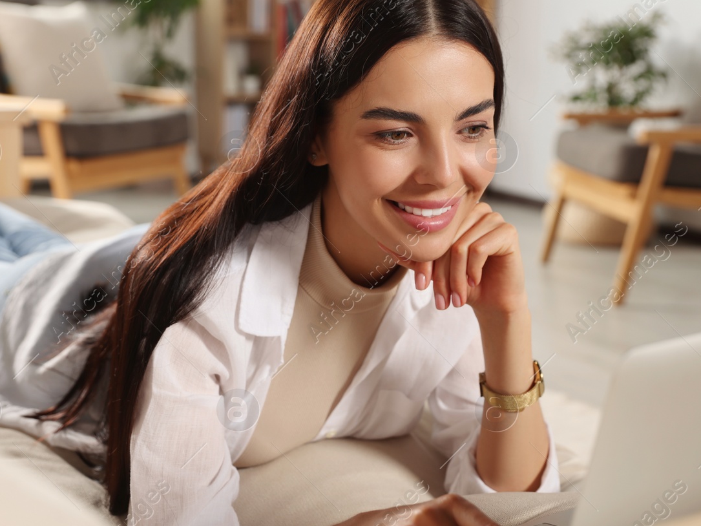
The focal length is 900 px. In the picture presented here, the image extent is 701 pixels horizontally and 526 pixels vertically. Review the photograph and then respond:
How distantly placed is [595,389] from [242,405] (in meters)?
1.52

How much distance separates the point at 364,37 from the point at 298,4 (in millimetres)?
4526

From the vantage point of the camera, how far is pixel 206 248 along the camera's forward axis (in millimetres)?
965

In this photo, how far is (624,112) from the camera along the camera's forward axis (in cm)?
367

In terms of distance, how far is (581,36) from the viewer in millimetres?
4308

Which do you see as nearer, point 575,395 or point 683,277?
point 575,395

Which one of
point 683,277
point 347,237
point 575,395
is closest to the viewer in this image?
point 347,237

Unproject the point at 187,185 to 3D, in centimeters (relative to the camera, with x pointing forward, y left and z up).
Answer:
(414, 75, 36)

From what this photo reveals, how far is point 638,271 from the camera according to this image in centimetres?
349

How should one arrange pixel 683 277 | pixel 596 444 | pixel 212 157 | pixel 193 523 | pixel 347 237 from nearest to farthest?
pixel 596 444, pixel 193 523, pixel 347 237, pixel 683 277, pixel 212 157

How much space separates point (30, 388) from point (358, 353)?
477mm

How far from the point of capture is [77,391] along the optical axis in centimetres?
122

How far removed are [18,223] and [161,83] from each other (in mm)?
3394

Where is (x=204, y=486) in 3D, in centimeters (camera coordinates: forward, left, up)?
(90, 15, -22)

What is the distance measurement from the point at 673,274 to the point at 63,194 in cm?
238

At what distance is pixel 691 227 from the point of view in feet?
13.5

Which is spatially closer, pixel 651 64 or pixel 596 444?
pixel 596 444

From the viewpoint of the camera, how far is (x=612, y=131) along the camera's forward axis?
362 centimetres

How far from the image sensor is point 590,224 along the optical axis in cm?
401

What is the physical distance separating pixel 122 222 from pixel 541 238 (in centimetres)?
245

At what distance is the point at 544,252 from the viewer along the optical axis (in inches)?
142

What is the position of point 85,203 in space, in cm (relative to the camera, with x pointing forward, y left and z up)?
(225, 66, 15)

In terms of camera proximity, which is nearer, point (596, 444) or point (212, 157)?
point (596, 444)
